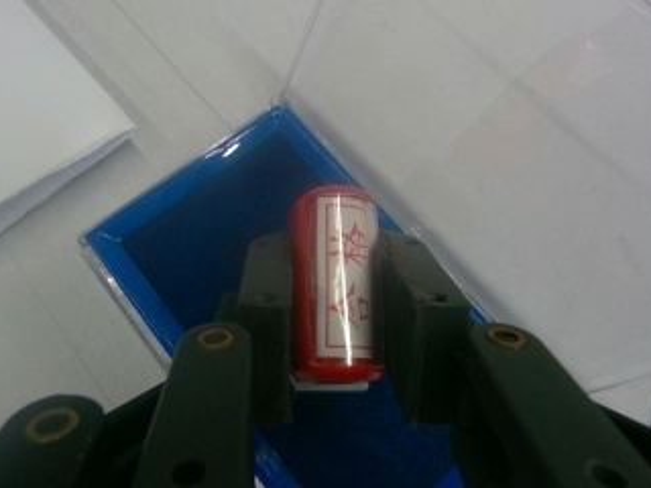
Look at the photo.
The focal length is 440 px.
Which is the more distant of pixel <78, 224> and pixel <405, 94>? Pixel <405, 94>.
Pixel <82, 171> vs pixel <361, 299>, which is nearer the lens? Pixel <361, 299>.
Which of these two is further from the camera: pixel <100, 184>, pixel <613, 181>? Pixel <613, 181>.
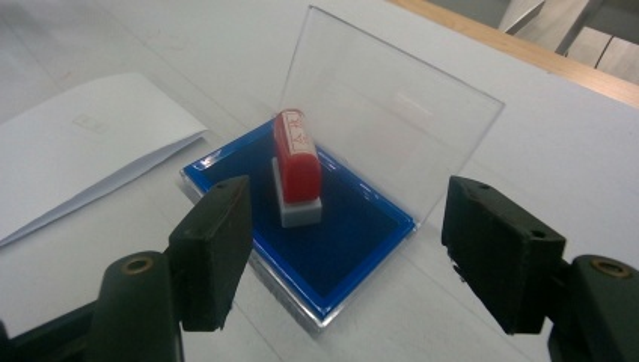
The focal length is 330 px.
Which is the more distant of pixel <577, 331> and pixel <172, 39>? Pixel <172, 39>.
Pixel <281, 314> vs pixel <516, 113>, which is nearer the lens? Pixel <281, 314>.
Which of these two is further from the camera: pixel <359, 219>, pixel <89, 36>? Pixel <89, 36>.
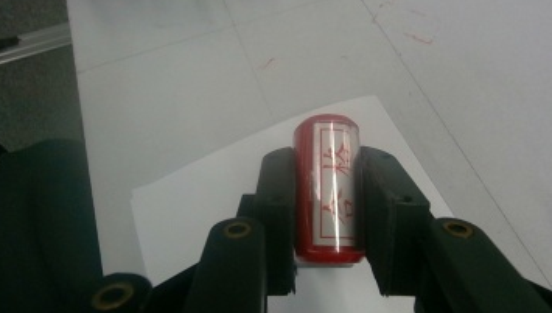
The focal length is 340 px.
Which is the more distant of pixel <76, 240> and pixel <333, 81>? Pixel <76, 240>.
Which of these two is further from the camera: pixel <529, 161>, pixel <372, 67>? Pixel <372, 67>.
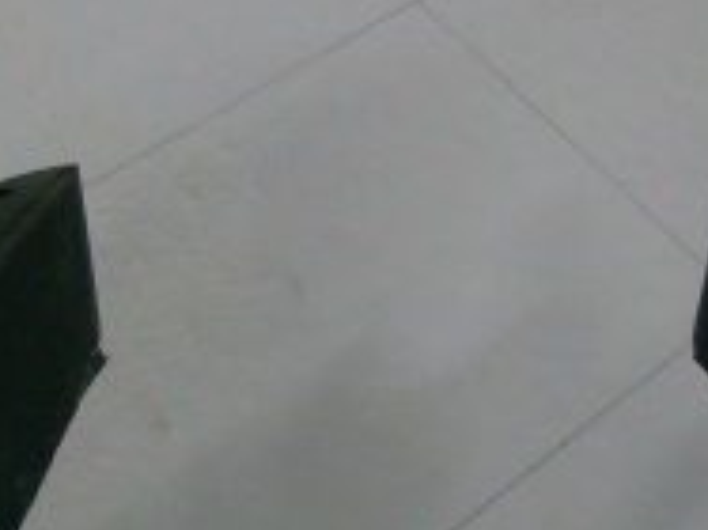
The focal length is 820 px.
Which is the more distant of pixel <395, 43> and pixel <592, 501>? Pixel <395, 43>.
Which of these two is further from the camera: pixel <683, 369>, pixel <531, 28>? Pixel <531, 28>.
